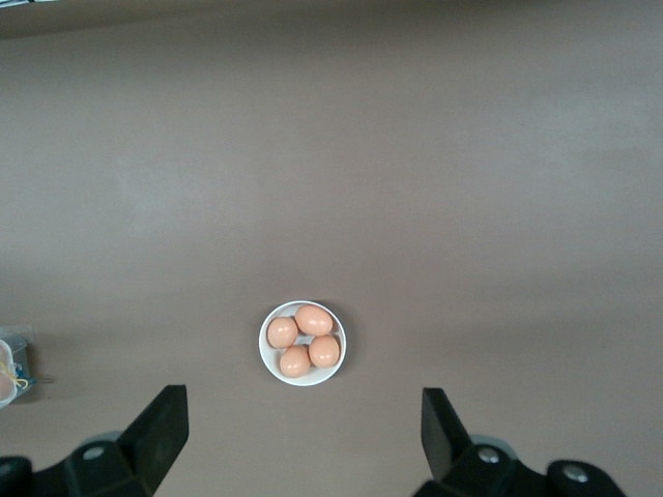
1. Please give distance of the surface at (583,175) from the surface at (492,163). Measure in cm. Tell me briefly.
I'd say 12.5cm.
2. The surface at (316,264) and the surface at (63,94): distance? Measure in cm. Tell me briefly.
The distance is about 44.1cm.
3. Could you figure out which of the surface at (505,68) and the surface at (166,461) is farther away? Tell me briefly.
The surface at (505,68) lies farther out.
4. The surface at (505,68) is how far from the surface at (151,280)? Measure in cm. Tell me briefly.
The distance is about 58.1cm.
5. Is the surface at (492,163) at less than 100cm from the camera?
yes
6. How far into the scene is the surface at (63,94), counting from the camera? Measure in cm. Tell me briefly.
Roughly 57.4cm from the viewpoint.
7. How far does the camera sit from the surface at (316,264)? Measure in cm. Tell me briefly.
Estimated at 57.4cm.
